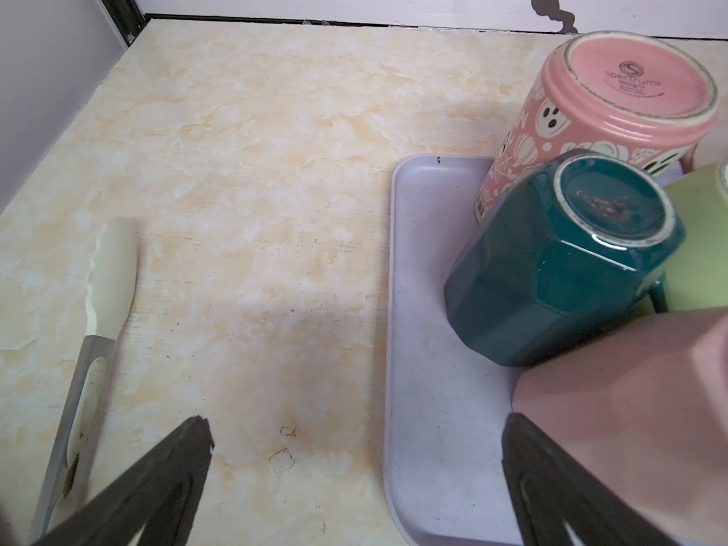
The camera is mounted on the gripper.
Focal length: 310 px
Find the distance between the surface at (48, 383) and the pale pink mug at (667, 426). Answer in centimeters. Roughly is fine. 32 cm
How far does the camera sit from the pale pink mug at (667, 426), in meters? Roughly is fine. 0.11 m
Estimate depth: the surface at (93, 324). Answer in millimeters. 189 mm
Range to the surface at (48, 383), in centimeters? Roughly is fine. 20 cm
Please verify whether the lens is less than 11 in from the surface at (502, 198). yes
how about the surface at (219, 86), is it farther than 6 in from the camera yes
